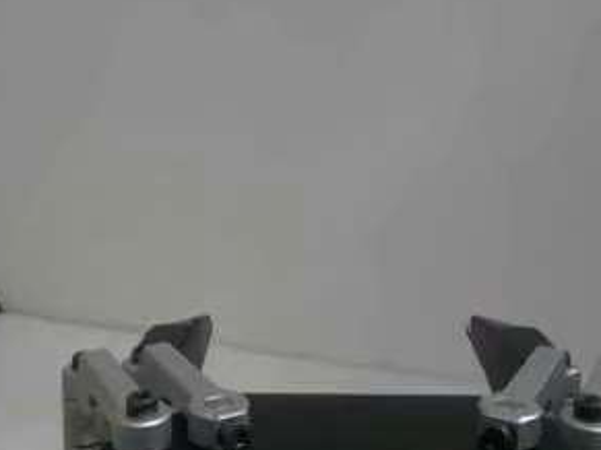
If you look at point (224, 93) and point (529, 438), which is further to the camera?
point (224, 93)

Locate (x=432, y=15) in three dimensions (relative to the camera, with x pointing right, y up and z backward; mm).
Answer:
(103, 163, -522)

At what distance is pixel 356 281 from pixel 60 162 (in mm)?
284

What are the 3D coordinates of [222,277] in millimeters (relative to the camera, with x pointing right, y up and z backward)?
(-69, -45, -610)

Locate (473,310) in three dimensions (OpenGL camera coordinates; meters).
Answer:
(0.145, -0.071, -0.575)

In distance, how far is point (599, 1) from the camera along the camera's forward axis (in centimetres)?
49.7

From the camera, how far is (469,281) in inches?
22.39

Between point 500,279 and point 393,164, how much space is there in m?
0.130

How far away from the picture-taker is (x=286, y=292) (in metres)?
0.602

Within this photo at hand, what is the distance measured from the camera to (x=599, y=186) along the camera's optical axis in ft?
1.739

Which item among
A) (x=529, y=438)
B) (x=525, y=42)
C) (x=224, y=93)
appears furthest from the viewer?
(x=224, y=93)

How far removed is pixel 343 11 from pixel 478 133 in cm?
14.4

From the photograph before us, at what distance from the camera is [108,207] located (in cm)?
61.6

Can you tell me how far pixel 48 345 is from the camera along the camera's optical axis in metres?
0.594

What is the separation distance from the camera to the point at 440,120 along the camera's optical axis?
0.541 metres

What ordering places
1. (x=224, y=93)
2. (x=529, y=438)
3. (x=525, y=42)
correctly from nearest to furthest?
(x=529, y=438) → (x=525, y=42) → (x=224, y=93)

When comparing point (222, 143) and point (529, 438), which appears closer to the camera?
point (529, 438)

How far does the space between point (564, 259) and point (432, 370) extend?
145 millimetres

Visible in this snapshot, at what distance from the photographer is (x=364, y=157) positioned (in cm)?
55.9

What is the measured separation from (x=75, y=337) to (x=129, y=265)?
3.05 inches

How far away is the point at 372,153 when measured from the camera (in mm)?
557

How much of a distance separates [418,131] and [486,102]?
0.189ft

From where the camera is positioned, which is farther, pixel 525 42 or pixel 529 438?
pixel 525 42
